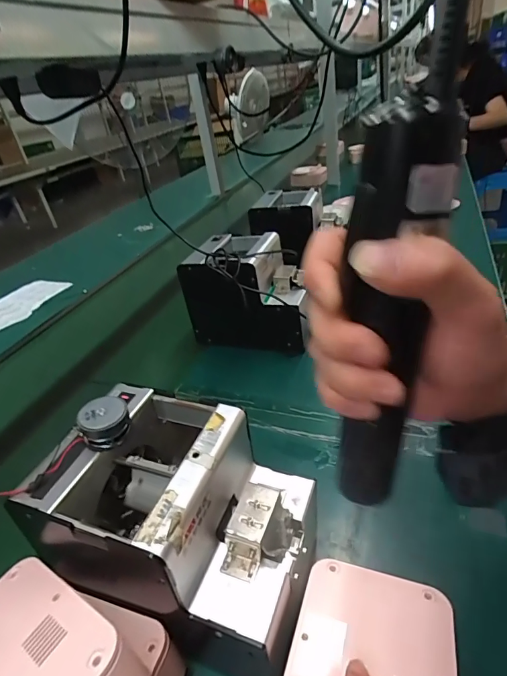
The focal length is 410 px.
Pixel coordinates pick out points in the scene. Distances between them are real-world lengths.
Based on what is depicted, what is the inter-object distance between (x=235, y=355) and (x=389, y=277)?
527 millimetres

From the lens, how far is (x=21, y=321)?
0.88m

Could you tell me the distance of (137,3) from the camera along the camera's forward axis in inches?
18.94

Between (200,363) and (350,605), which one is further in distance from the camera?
(200,363)

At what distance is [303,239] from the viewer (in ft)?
2.65

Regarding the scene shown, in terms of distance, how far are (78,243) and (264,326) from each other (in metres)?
0.87

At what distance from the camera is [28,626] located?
241mm

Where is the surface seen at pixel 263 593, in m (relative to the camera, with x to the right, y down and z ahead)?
(0.006, 0.168, 0.268)

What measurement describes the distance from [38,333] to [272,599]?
817 mm

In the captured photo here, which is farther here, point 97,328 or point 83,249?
point 83,249

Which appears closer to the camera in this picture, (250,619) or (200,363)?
(250,619)

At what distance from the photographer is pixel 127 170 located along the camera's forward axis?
2.40m

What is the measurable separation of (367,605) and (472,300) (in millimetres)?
239

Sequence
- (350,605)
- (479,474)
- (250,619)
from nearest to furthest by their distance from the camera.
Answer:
(479,474) → (250,619) → (350,605)

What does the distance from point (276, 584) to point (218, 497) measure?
7.8cm

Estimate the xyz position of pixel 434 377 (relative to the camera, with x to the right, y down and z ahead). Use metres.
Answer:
(0.088, 0.019, 0.198)

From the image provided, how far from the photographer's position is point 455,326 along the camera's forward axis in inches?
6.53

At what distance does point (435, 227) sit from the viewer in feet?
0.52

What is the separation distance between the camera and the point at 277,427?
49.3cm

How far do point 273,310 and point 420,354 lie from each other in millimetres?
396

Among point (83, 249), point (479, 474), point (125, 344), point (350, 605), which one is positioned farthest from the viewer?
point (83, 249)

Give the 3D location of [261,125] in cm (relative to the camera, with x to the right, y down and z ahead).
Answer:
(4.7, -118.6, 228.1)

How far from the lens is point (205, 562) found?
0.939ft
